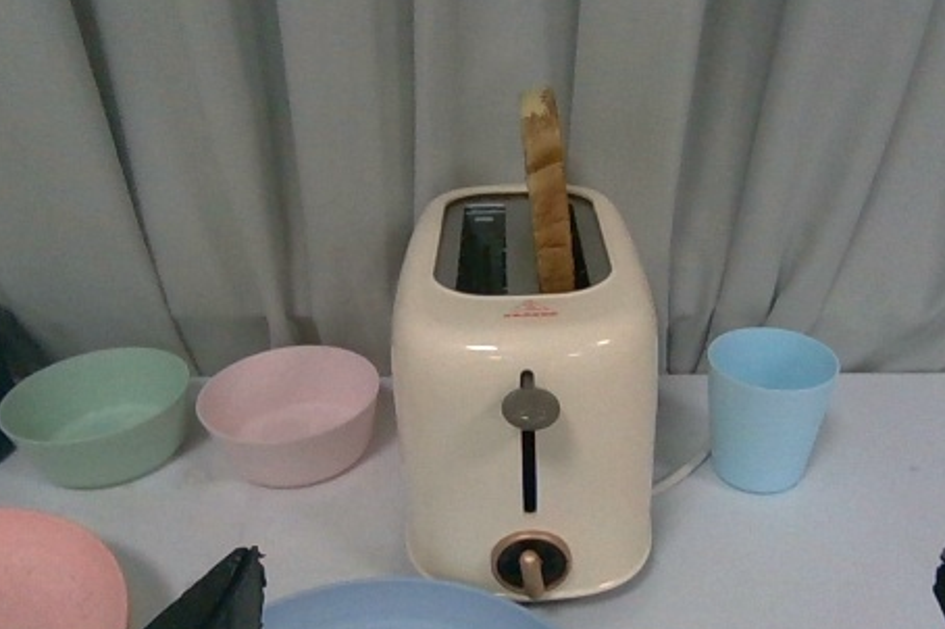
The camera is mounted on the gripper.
The toaster measures 124 mm across.
The camera is separated from the toaster by 359 mm.
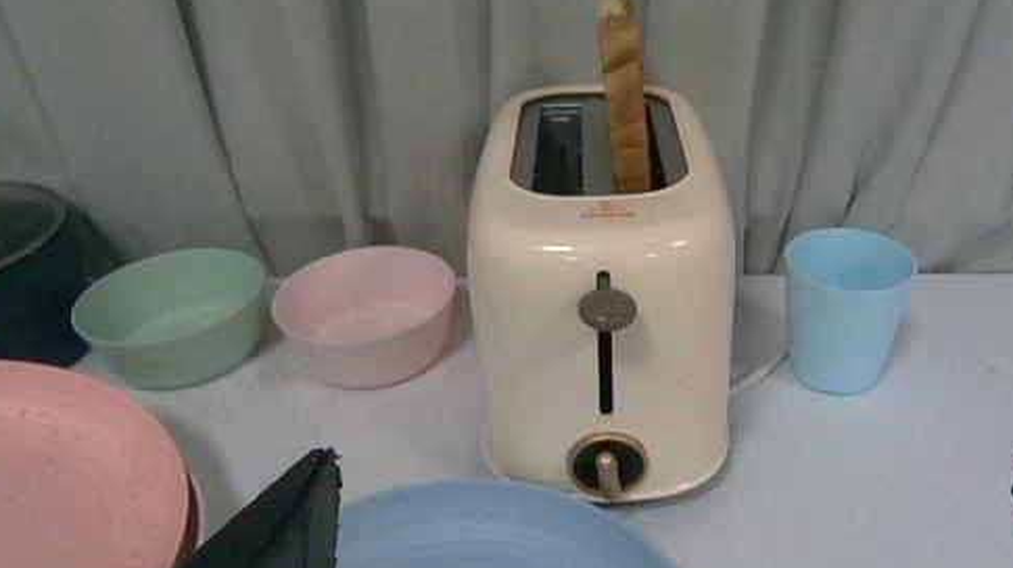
The camera is separated from the toaster by 359 mm.
